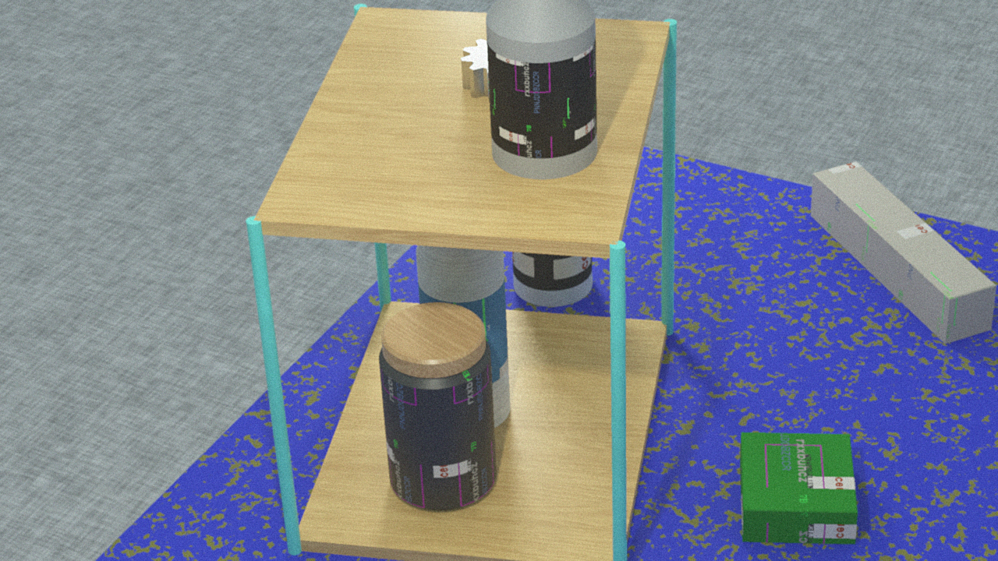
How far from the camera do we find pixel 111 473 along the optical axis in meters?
2.712

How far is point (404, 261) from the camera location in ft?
5.528

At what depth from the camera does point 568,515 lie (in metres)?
1.408

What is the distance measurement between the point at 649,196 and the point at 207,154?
1.726 meters

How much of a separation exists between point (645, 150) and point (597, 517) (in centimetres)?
49.3

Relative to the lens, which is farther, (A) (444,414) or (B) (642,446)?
(B) (642,446)

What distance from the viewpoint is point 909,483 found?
4.714ft

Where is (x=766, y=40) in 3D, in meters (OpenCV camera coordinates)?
(0.462, -0.416, 3.609)

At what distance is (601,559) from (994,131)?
6.990 feet

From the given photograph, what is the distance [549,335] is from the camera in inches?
62.11

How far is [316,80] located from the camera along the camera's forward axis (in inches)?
139.84

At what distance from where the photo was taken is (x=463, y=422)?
1.372 meters

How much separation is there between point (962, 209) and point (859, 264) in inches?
60.96

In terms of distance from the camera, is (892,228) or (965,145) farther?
(965,145)

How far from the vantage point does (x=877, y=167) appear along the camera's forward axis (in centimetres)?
325.5

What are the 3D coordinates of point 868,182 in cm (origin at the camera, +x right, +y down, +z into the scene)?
(29.7, -7.9, 167.7)

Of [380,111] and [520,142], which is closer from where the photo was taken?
[520,142]
